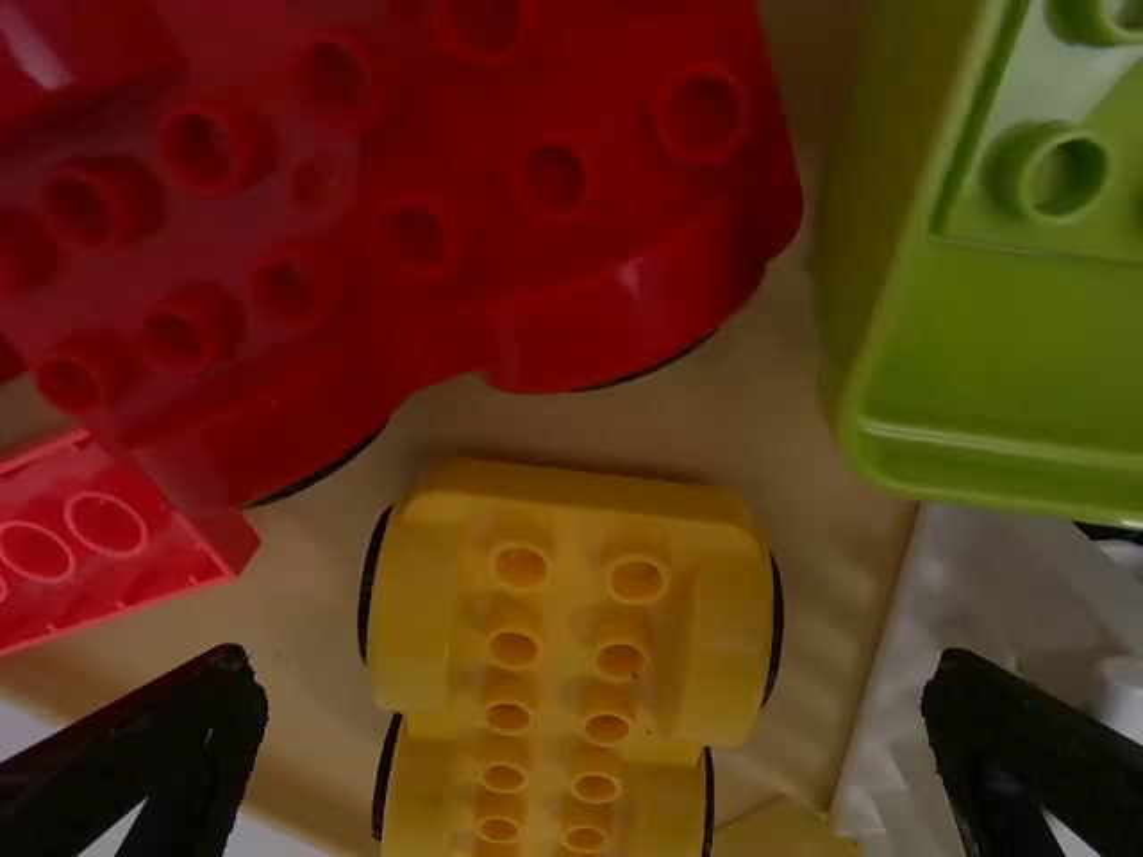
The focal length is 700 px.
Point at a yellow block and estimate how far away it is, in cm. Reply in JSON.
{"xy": [574, 624], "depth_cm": 10.1}
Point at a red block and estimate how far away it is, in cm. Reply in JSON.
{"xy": [97, 549], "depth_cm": 10.8}
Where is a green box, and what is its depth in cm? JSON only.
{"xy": [977, 257], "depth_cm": 7.3}
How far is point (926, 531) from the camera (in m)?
0.109
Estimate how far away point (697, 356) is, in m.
0.104
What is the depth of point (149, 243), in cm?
7.6
